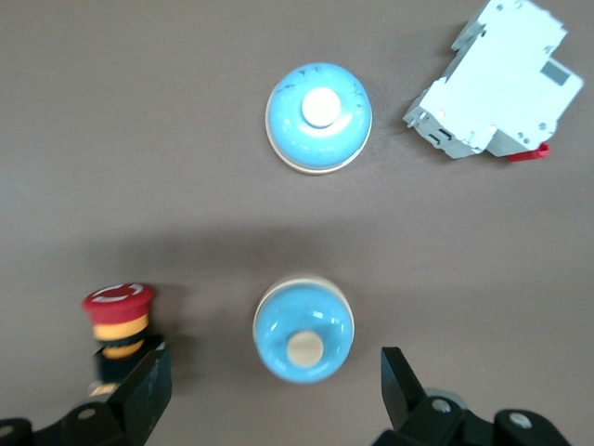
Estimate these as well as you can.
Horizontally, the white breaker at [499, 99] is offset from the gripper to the right.
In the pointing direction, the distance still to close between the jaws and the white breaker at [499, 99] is 1.5 inches.
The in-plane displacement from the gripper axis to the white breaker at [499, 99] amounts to 4.6 inches to the right and 4.8 inches up.
